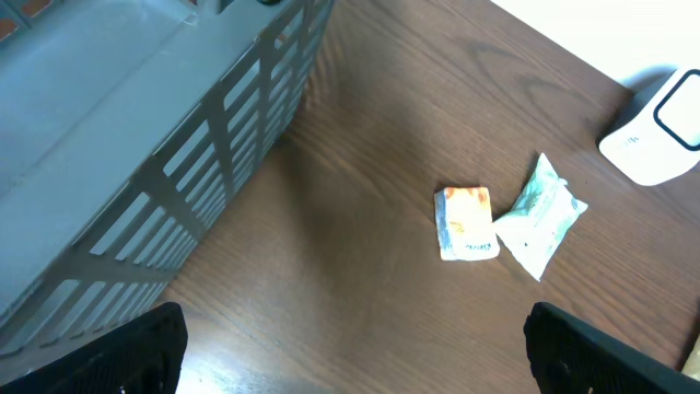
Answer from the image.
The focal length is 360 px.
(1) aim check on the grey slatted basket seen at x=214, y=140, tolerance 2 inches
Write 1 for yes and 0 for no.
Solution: 0
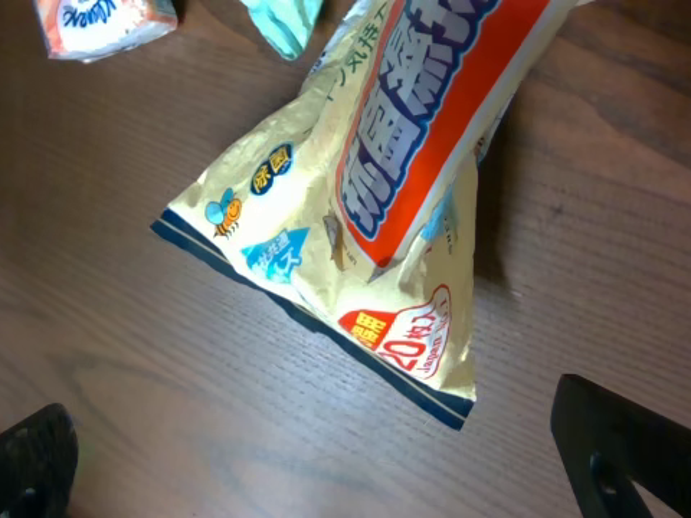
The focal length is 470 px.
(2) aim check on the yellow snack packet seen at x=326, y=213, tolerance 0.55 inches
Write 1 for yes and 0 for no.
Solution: 0
